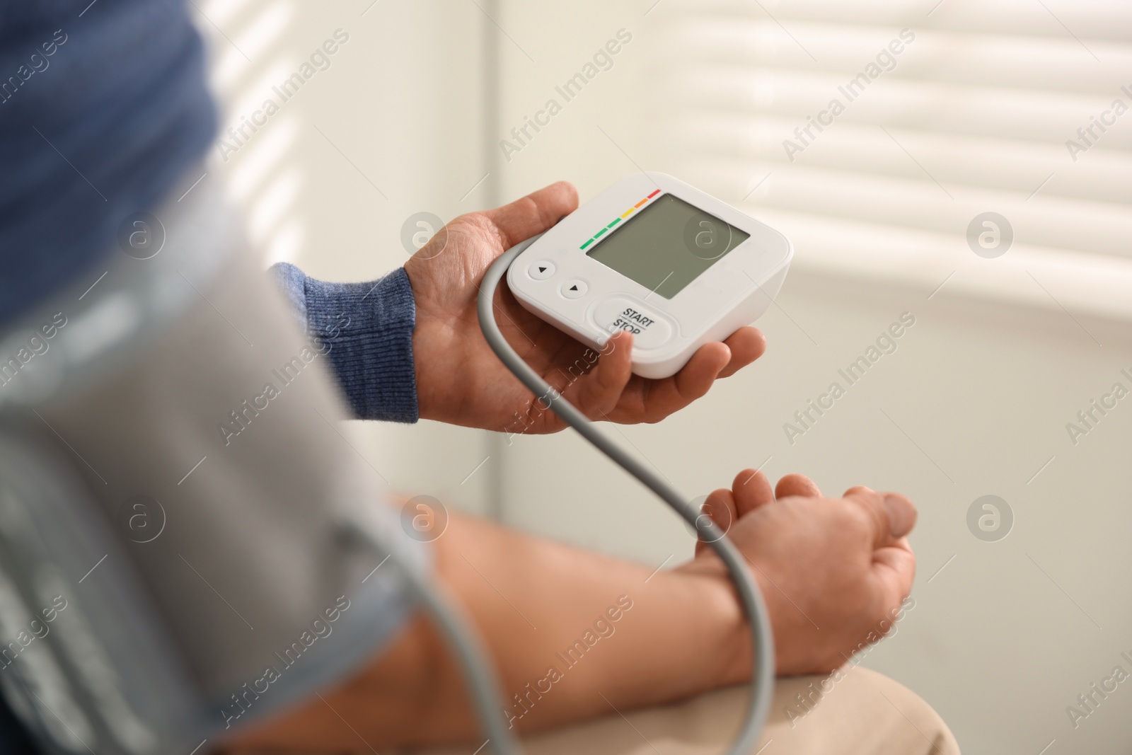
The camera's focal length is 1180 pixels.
the white blood pressure monitor @ (652, 271) width estimate (centimeters) = 9
the digital display screen @ (667, 245) width across (centimeters) = 5
the digital display screen @ (667, 245) len (centimeters) = 8
length (the start stop button) (centimeters) = 4
the white blood pressure monitor @ (652, 271) range from camera (centimeters) = 54
depth at the start stop button (centimeters) = 52
the digital display screen @ (667, 245) z-depth (centimeters) = 55
